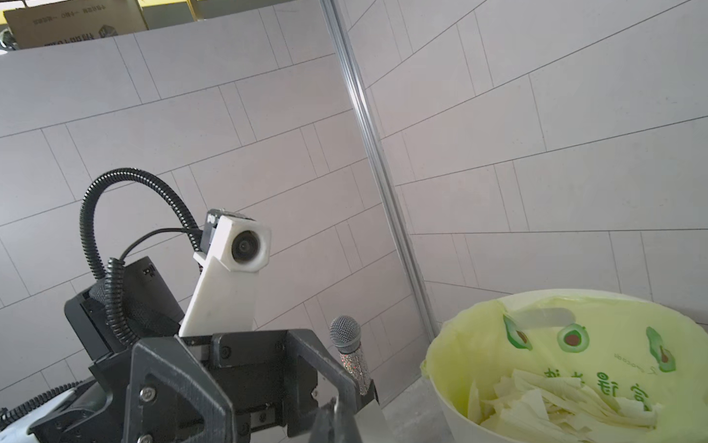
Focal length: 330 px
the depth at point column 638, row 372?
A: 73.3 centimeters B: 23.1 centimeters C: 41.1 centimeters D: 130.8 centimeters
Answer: C: 41.1 centimeters
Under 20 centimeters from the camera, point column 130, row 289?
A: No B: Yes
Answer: A: No
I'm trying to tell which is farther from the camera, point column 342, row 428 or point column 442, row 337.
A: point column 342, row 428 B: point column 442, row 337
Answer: B: point column 442, row 337
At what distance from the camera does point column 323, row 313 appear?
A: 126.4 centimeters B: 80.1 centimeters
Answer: B: 80.1 centimeters
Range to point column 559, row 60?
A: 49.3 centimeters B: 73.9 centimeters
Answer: A: 49.3 centimeters
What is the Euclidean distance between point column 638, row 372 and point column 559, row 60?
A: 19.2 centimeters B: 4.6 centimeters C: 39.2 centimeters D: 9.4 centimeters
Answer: C: 39.2 centimeters
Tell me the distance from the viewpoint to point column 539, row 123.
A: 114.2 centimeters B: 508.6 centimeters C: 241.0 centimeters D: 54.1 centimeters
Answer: D: 54.1 centimeters
